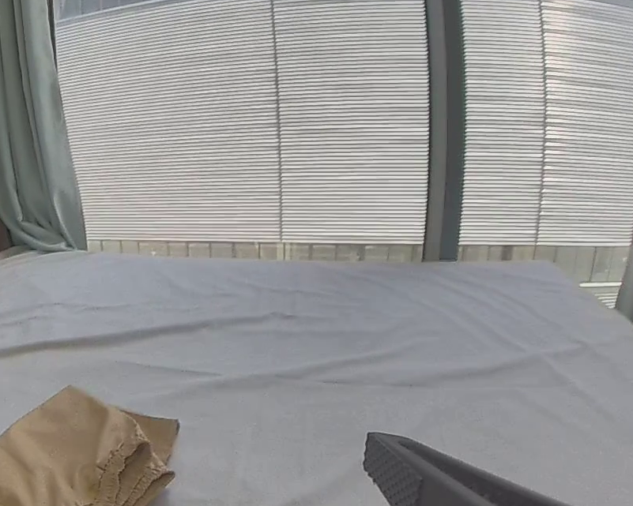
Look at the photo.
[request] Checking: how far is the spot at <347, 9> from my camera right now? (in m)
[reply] 1.279
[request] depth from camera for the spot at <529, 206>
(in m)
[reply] 1.391
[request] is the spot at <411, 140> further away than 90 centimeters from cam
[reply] Yes
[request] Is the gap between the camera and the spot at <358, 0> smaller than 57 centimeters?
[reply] No
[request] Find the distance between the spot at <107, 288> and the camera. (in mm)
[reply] 1031
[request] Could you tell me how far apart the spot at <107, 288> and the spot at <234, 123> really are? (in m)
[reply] 0.711
